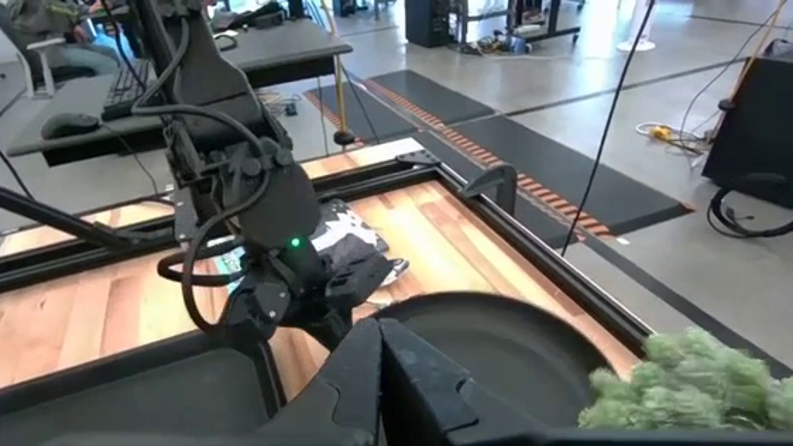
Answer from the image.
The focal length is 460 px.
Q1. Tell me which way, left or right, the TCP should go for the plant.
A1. To grasp the plant, the jaws have to slide right.

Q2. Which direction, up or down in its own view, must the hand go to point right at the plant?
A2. To line up on the plant, the camera view shows the gripper should go down.

